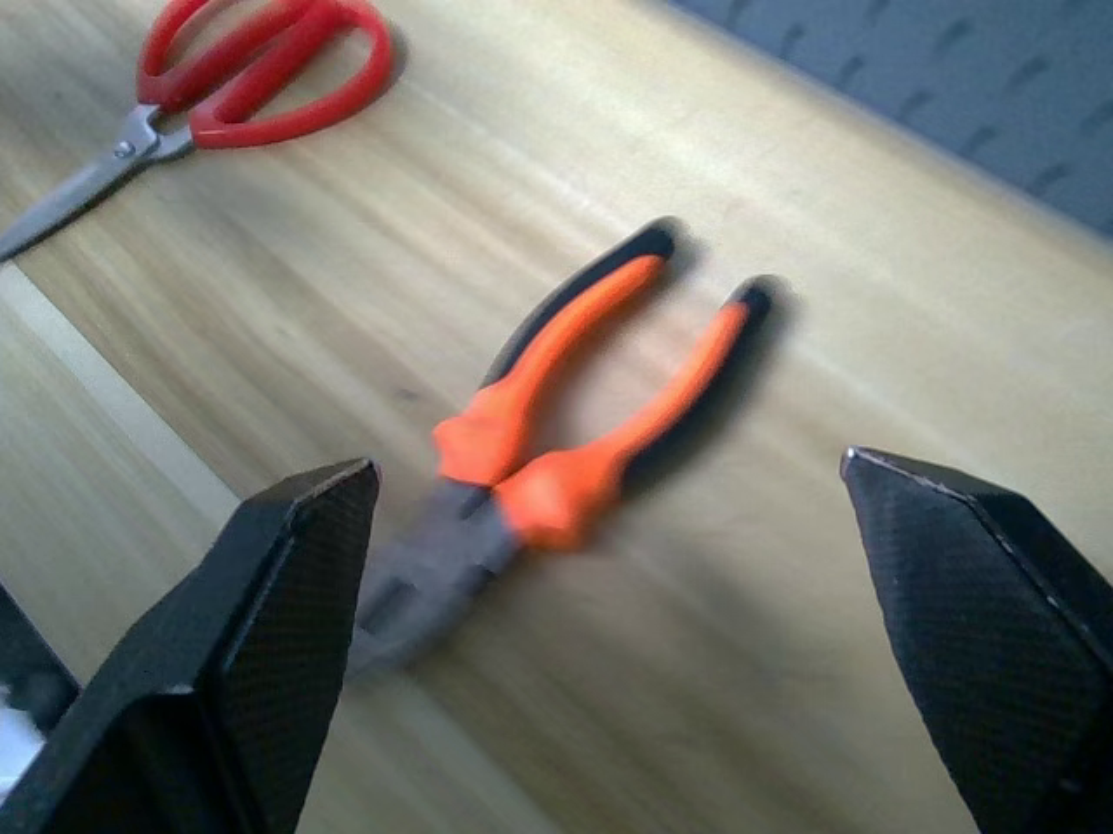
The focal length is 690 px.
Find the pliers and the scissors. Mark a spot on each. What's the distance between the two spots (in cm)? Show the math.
Pliers: pixel (496, 508), depth ≈ 15.7 cm
Scissors: pixel (230, 82), depth ≈ 24.0 cm
Offset in the image plane ≈ 17.2 cm
Depth offset = 24.0 - 15.7 = 8.3 cm
Straight-line distance = √(offset in the image plane² + depth offset²) = √(17.2² + 8.3²) = 19.1 cm
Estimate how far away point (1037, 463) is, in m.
0.171
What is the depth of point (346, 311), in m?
0.196
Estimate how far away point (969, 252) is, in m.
0.201
